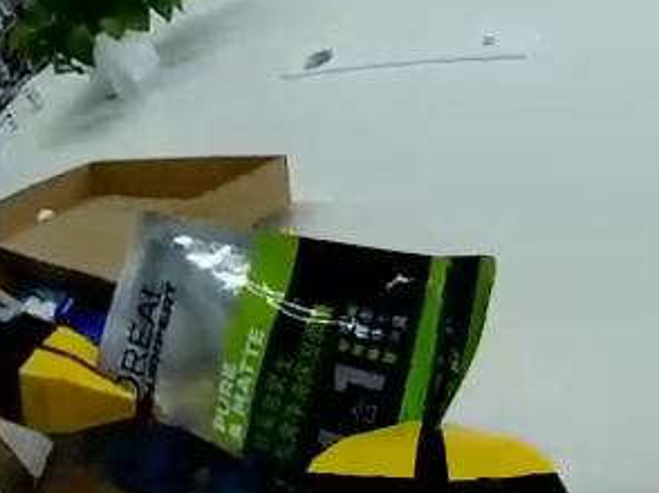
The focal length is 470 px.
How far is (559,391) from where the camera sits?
0.213 meters

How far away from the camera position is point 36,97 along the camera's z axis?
113.3 cm

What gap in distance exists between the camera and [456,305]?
0.125m

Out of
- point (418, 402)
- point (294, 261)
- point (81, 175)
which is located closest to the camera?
point (418, 402)

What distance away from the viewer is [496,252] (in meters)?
0.283

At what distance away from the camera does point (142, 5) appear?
0.691m

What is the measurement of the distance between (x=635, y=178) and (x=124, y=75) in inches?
32.73

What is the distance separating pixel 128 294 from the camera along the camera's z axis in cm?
18.7

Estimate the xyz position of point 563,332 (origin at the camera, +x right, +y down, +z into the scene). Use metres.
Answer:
(0.125, 0.049, 0.231)

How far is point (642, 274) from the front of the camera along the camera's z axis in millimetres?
229

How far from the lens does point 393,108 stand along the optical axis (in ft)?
1.395

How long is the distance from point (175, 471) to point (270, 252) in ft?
0.291

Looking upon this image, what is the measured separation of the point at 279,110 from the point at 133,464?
1.368 ft

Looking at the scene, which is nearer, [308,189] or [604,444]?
[604,444]

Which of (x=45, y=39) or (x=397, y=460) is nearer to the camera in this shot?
(x=397, y=460)

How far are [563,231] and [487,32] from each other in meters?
0.298

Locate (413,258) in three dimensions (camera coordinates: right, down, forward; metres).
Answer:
(0.024, 0.004, 0.136)

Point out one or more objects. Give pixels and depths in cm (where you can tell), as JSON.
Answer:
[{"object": "box", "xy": [137, 205]}, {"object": "pouch", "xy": [305, 361], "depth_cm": 14.1}]
